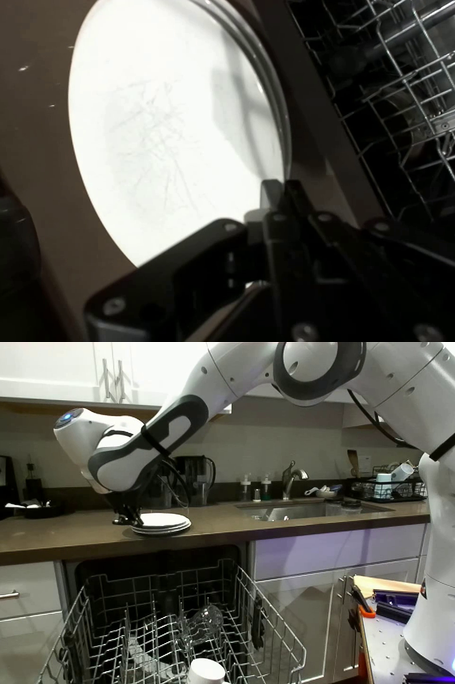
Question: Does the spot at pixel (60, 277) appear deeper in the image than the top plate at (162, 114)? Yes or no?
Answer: Yes

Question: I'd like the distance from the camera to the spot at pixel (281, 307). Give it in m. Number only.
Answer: 0.076

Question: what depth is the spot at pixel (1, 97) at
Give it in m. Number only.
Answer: 0.436

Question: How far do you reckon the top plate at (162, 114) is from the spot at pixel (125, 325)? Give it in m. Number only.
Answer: 0.160

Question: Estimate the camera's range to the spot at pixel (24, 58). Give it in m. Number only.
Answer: 0.369

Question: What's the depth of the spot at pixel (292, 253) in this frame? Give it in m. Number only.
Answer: 0.099

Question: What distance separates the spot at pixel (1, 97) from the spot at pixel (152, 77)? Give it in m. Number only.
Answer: 0.329

